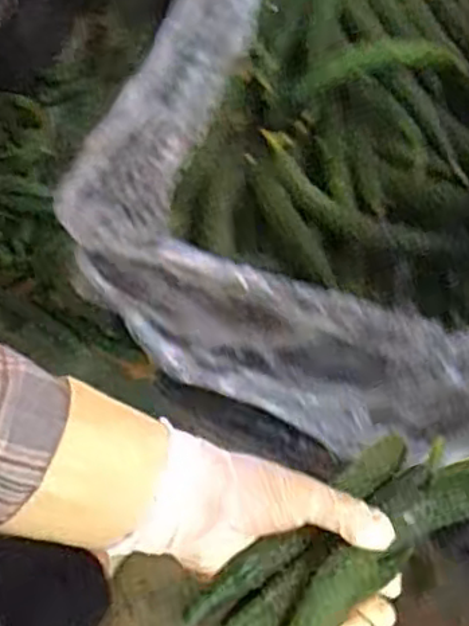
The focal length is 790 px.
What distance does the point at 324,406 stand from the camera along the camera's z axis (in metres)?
0.695

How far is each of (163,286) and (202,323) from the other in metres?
0.046

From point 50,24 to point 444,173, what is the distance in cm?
113.4

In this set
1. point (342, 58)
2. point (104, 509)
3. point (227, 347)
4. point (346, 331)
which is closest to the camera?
point (104, 509)

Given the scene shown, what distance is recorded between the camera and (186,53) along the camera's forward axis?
681mm

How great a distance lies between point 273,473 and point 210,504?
0.126 ft

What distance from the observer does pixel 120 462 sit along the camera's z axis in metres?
0.415

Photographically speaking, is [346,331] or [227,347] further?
[227,347]

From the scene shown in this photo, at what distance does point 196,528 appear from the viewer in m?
0.428

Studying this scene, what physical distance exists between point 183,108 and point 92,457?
1.296ft

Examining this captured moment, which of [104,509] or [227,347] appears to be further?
[227,347]

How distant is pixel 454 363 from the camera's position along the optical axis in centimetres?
57.1

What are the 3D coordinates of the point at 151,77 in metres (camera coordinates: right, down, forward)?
(-0.065, -0.188, 0.640)

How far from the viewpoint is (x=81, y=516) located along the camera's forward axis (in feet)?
1.348

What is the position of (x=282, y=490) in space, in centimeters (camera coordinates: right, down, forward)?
(2.7, 9.7, 43.3)

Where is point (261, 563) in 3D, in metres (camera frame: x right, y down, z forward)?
(0.016, 0.138, 0.438)

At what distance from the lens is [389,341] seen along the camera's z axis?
22.90 inches

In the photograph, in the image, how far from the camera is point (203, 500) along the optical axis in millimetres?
430

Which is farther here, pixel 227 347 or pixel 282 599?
pixel 227 347

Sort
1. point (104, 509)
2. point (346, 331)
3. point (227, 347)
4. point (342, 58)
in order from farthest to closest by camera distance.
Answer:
point (342, 58)
point (227, 347)
point (346, 331)
point (104, 509)

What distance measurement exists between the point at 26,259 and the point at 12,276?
0.123 ft

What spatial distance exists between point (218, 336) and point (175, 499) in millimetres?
260

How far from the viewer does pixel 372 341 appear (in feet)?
1.932
